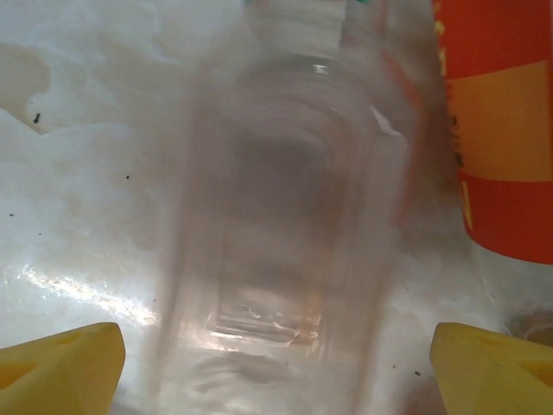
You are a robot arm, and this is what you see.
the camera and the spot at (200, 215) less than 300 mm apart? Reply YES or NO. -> YES
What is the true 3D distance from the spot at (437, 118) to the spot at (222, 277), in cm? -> 10.3 cm
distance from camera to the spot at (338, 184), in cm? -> 13.1 cm
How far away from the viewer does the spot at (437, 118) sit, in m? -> 0.129 m
